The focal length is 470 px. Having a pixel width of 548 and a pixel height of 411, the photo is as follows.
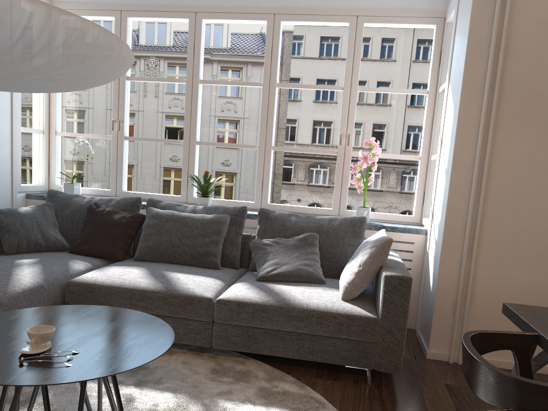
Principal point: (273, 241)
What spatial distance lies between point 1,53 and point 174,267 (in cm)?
191

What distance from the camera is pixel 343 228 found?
347 centimetres

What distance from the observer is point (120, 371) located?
5.10ft

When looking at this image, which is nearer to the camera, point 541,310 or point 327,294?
point 541,310

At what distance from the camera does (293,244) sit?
3358 mm

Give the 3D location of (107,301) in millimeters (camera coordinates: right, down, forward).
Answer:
(-1013, 367, 2875)

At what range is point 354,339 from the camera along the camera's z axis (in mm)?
2661

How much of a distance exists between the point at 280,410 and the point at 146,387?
704 mm

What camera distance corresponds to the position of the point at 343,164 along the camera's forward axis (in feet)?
13.3

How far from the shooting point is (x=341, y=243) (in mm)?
3432

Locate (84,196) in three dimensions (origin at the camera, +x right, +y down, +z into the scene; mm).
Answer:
(-1554, -364, 3875)

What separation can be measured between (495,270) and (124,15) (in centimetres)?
369

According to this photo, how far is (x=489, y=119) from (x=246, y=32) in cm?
5980

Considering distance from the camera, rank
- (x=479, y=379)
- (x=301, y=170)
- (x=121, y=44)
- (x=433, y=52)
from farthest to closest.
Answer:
(x=301, y=170) > (x=433, y=52) > (x=121, y=44) > (x=479, y=379)

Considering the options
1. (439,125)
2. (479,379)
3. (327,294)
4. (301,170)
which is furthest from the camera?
(301,170)

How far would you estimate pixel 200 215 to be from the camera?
356 centimetres

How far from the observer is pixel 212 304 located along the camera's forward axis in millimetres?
2784

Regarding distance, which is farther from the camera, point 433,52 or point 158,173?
point 158,173

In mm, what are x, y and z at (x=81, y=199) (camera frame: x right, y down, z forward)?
(-1562, -334, 3832)

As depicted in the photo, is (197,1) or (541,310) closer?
(541,310)

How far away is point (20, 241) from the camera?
11.2ft

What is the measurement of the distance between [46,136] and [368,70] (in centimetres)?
5558

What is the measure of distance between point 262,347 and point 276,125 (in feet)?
188
